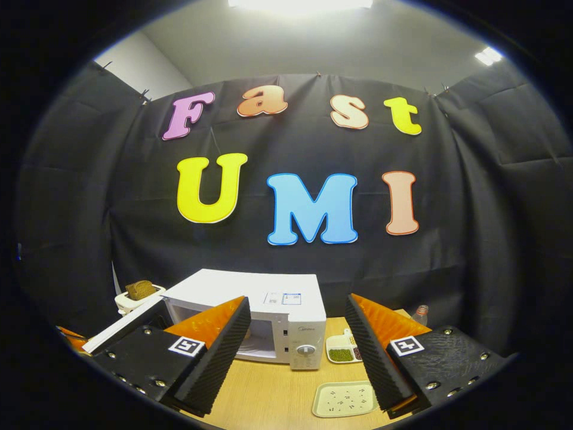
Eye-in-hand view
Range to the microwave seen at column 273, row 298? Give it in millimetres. 407 millimetres.
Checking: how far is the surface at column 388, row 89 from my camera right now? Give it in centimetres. 67.1 centimetres.
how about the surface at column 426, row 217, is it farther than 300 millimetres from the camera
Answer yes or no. Yes.
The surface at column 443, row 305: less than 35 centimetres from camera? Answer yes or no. No.
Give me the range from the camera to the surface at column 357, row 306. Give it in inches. 4.6 inches.
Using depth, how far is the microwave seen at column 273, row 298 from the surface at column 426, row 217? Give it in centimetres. 69.0 centimetres.
